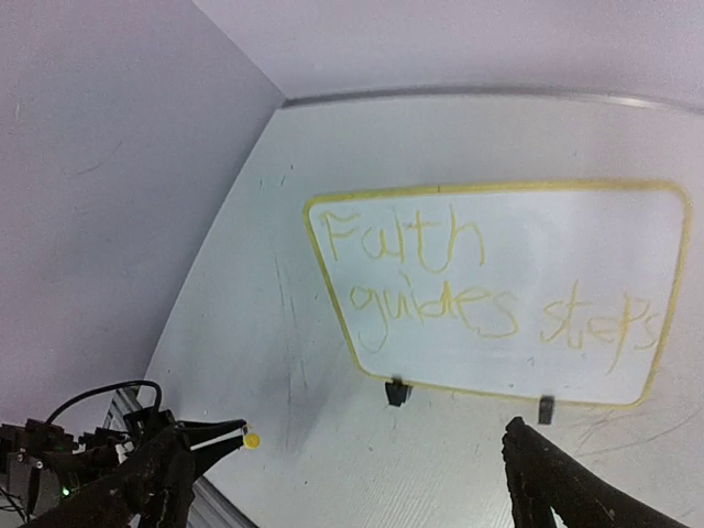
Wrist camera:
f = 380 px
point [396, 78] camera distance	24.9 inches.
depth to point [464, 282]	11.1 inches.
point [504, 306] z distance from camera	10.9 inches.
